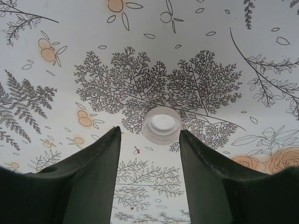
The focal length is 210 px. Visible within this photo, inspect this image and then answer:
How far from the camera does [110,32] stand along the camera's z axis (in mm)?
132

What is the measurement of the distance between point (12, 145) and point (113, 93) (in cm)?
12.5

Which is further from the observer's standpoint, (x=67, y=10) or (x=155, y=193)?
(x=155, y=193)

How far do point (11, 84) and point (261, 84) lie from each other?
0.189 m

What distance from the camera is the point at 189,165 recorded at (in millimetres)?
110

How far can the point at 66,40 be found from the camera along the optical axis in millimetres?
138

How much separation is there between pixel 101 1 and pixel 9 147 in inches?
6.76

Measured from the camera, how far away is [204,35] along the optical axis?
0.126m

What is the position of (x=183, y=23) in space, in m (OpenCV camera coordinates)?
(0.021, -0.054, 0.124)

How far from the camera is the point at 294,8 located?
112mm

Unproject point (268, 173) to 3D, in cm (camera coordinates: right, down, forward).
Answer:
(10.7, 5.5, 18.3)

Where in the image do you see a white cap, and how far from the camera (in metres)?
(161, 125), 0.159 metres

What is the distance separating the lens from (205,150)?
10.0 cm

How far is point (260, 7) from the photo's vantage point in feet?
0.375

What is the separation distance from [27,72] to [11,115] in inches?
2.01

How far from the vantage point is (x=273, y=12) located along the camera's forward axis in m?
0.115

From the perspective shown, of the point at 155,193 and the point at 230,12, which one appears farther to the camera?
the point at 155,193

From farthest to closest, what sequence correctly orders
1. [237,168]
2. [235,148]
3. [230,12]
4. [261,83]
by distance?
[235,148] → [261,83] → [230,12] → [237,168]
